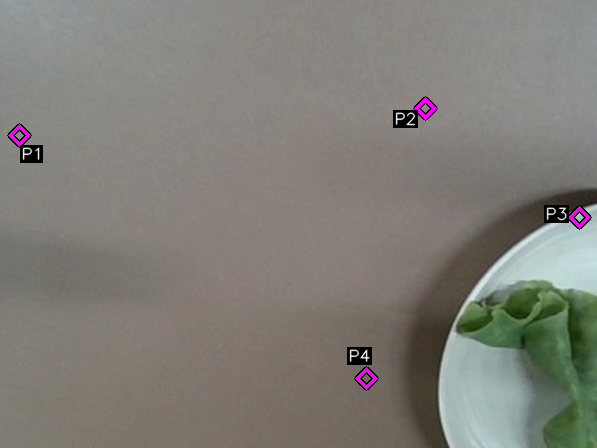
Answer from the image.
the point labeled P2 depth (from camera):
32.8 centimetres
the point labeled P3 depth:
32.4 centimetres
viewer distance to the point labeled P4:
36.4 centimetres
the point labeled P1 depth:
32.7 centimetres
